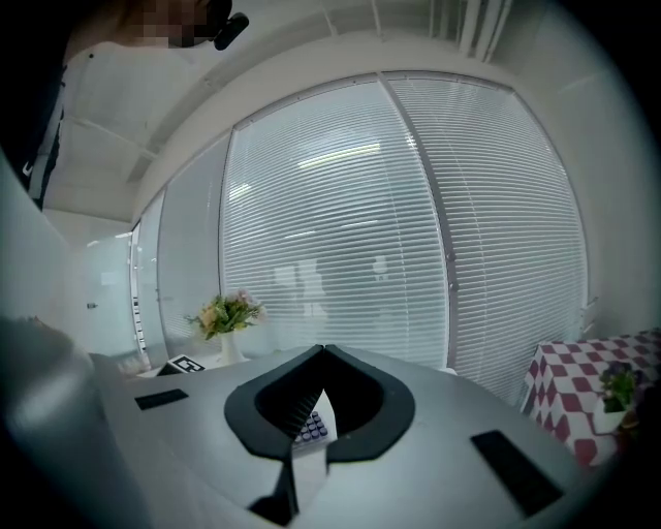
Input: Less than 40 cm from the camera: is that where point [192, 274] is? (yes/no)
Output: No
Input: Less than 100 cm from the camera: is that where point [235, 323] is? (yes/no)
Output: Yes
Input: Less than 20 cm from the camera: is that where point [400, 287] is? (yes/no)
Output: No
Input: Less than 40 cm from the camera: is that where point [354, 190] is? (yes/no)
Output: No
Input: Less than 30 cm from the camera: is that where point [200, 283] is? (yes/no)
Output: No
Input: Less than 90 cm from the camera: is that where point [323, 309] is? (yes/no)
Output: Yes
